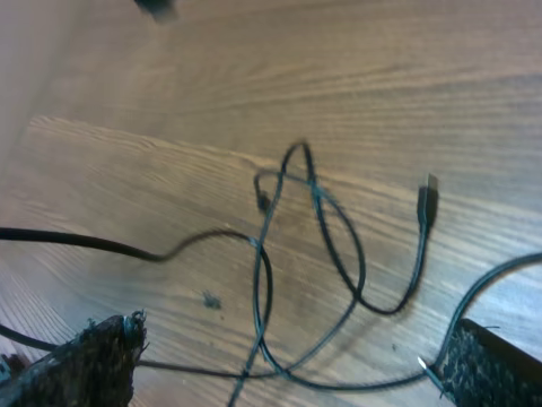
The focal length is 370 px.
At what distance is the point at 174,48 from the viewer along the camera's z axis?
0.608m

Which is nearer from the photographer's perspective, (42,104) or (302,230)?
(302,230)

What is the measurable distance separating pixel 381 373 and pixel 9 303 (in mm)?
630

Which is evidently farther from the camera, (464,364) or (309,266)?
(309,266)

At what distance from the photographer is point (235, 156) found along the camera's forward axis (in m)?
0.436

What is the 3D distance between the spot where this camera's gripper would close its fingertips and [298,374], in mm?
236

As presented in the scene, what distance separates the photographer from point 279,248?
35.8cm

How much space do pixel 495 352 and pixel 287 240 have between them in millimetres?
285

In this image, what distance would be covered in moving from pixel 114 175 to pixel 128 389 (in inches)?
20.90

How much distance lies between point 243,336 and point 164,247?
166 mm

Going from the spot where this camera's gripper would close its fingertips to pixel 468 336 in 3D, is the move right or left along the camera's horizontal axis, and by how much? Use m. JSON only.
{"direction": "right", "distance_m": 0.040}

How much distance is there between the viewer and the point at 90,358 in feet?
0.252

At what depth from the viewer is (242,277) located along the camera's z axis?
372 millimetres

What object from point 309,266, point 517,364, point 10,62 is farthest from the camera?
point 10,62

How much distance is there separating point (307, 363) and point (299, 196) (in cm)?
15.3

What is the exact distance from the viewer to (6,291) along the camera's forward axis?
0.656m

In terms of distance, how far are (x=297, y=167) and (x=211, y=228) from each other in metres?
0.122

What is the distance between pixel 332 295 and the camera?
12.19 inches

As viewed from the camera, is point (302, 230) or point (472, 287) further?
point (302, 230)

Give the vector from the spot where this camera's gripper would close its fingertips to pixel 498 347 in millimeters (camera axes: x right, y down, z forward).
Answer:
(41, -4, -22)

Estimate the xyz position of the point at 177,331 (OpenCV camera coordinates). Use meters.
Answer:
(-0.099, 0.137, 0.398)

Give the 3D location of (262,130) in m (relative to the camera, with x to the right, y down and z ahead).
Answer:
(-0.009, -0.084, 0.426)

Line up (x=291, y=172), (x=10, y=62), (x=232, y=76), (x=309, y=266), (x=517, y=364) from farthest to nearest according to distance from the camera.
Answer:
(x=10, y=62)
(x=232, y=76)
(x=291, y=172)
(x=309, y=266)
(x=517, y=364)

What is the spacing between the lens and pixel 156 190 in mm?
504

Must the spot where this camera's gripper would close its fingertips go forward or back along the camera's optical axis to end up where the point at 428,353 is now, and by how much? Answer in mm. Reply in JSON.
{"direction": "forward", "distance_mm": 159}

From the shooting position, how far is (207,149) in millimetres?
471

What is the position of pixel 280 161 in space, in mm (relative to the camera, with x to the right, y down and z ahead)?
(11, -45, 394)
